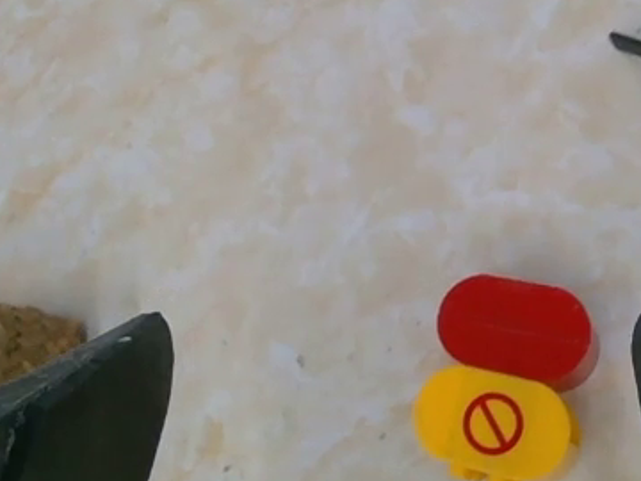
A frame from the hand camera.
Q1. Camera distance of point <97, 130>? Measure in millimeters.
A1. It's roughly 486 mm from the lens.

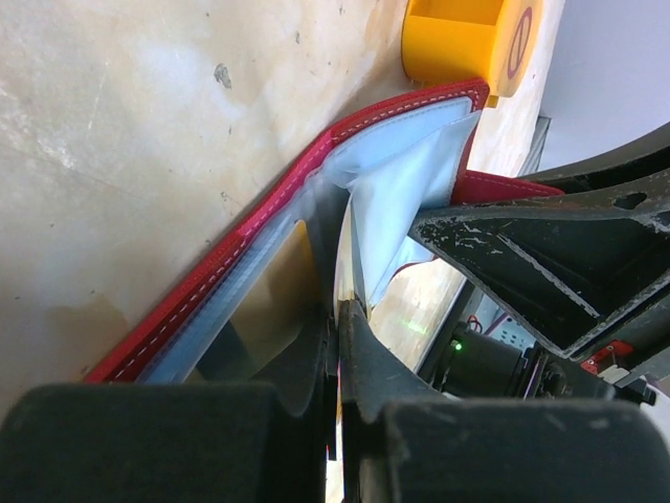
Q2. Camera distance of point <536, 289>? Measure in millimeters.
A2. It's roughly 178 mm from the lens.

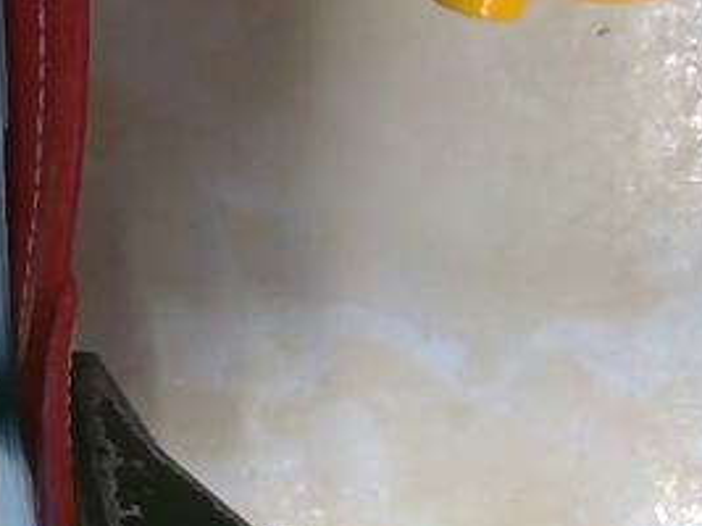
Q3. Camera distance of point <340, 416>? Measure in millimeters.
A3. It's roughly 171 mm from the lens.

